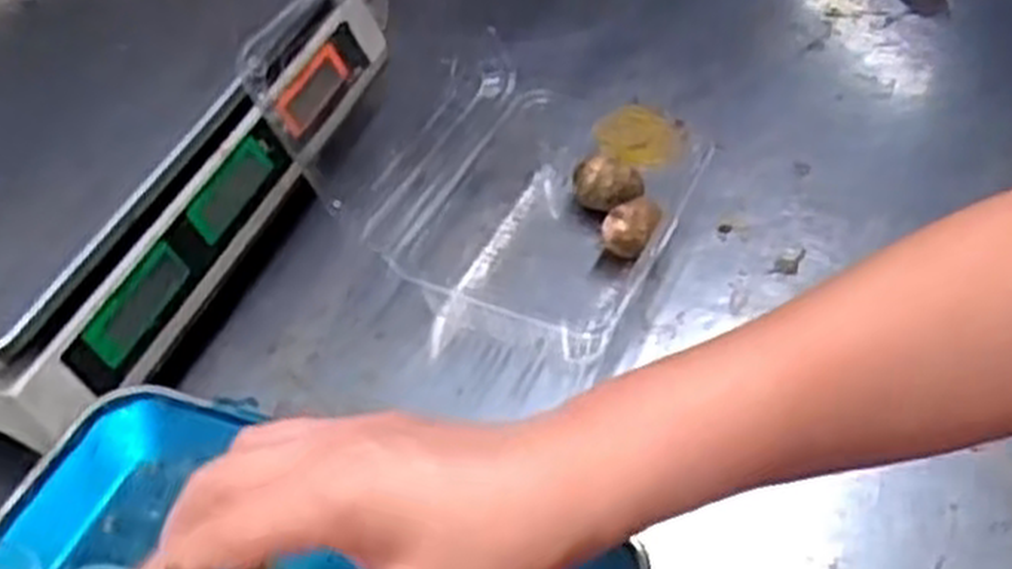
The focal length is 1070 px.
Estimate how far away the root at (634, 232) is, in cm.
64.5
